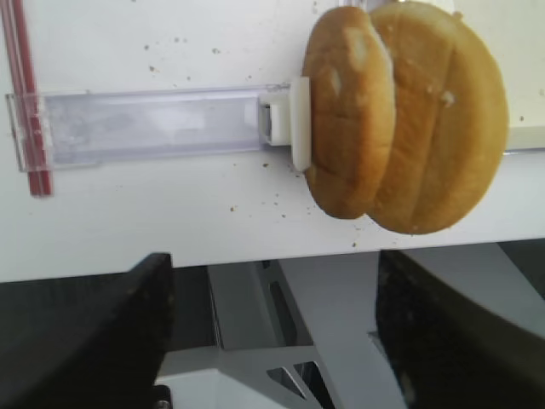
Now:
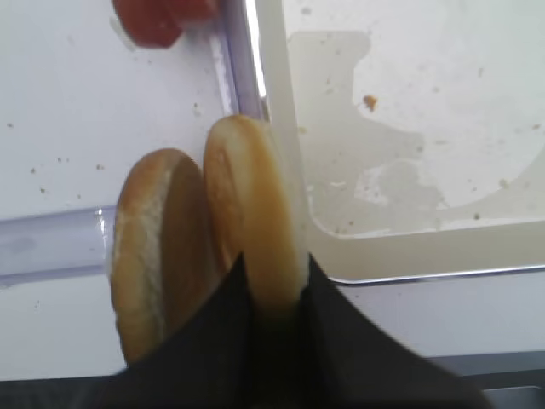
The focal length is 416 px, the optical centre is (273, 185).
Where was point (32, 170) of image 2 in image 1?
[146, 47]
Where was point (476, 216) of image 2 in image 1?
[516, 121]
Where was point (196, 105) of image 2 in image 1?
[315, 3]
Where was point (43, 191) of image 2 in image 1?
[152, 69]
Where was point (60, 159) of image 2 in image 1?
[177, 39]
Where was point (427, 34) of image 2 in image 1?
out of view
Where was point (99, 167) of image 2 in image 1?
[215, 51]
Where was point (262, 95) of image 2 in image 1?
out of view
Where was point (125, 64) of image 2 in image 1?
out of view
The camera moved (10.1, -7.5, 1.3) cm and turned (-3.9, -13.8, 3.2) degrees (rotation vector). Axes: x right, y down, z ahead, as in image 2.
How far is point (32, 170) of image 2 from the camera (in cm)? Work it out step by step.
Same point in image 1: (146, 47)
Lens distortion: small
Corrected for the turn = (146, 47) rotated by (3.9, 13.8, -3.2) degrees = (240, 26)
Parallax in x = 240 - 32 = 208 px
Pixels from centre = 240 - 273 = -33 px
Depth = (focal length · move right - pixels from centre · move ahead) / parallax = (416 · 10.1 - (-33) · 1.3) / 208 = (4201.6 - (-42.9)) / 208 = 4244.5 / 208 = 20.4 cm
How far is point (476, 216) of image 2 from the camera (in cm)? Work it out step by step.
Same point in image 1: (516, 121)
Lens distortion: small
Corrected for the turn = (516, 121) rotated by (3.9, 13.8, -3.2) degrees = (676, 56)
Parallax in x = 676 - 476 = 200 px
Pixels from centre = 676 - 273 = 403 px
Depth = (focal length · move right - pixels from centre · move ahead) / parallax = (416 · 10.1 - 403 · 1.3) / 200 = (4201.6 - 523.9) / 200 = 3677.7 / 200 = 18.4 cm
